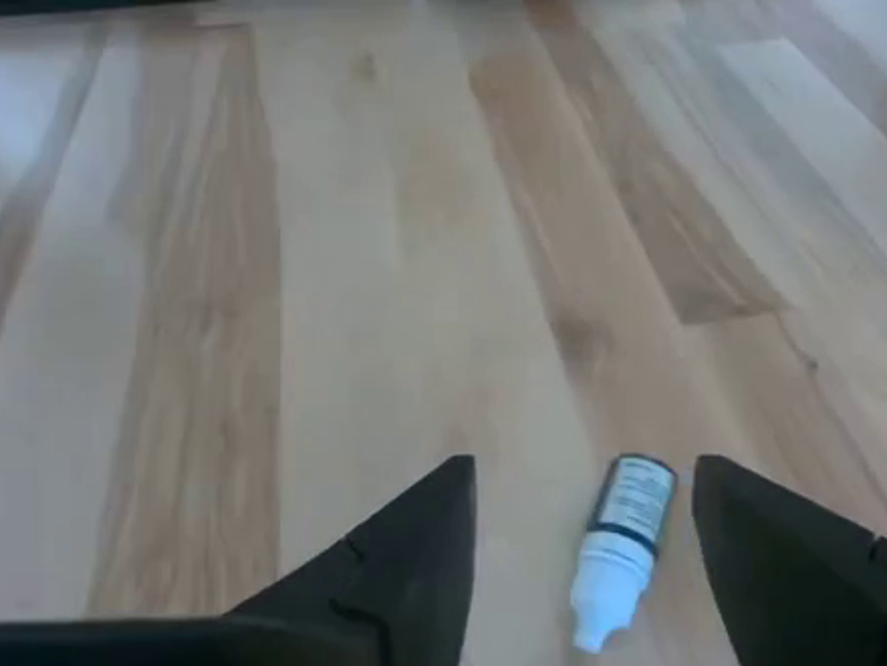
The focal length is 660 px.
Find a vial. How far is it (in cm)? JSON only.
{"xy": [623, 533], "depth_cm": 15.4}
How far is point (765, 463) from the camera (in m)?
0.19
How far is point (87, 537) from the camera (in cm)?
17.0
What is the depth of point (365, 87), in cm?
31.1
